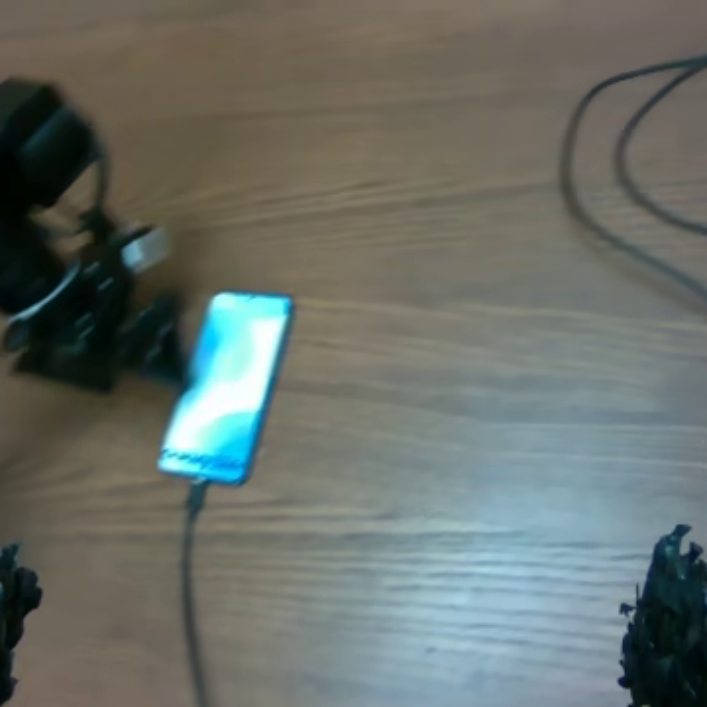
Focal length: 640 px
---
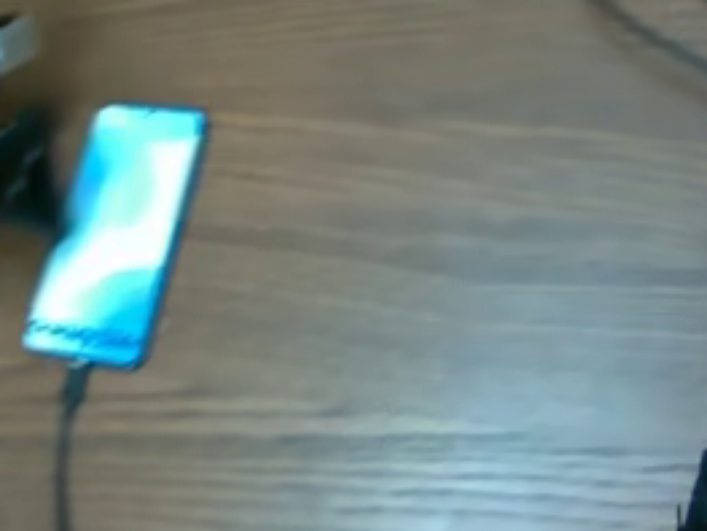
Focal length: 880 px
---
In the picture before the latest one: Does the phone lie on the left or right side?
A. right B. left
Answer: B.
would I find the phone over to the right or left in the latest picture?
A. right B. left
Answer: B.
